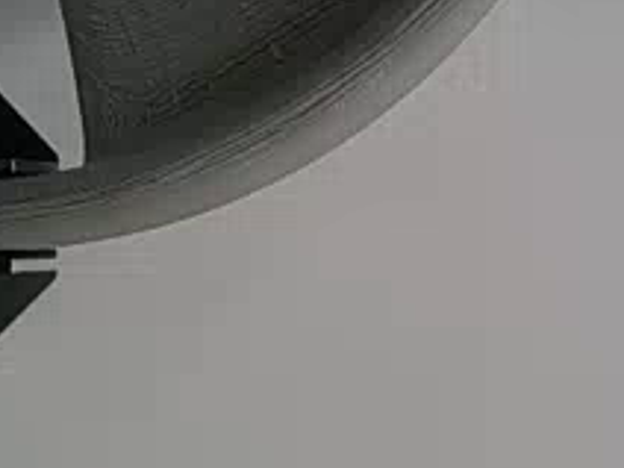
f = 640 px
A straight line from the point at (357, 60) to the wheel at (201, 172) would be 3.5cm long.
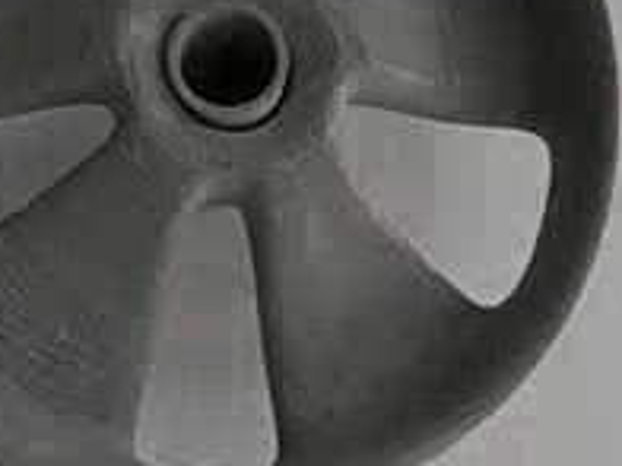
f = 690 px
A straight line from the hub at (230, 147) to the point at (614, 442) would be 24.6cm long.
